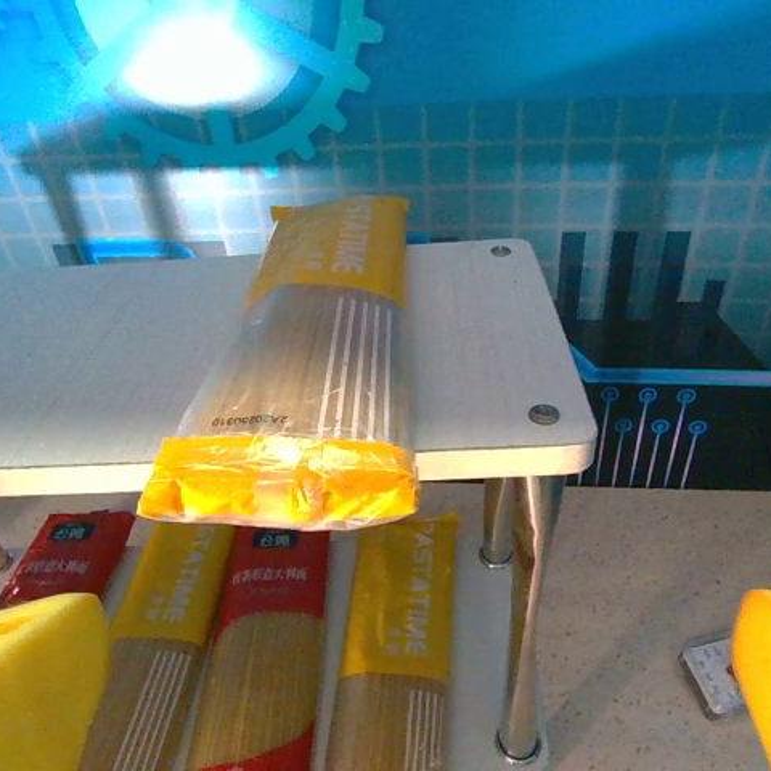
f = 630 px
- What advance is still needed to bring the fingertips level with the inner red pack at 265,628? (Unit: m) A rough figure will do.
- 0.28 m
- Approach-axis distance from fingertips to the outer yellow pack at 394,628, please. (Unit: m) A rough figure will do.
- 0.27 m
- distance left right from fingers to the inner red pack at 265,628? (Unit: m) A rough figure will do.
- Left by 0.11 m
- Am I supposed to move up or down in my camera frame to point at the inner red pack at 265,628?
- Down
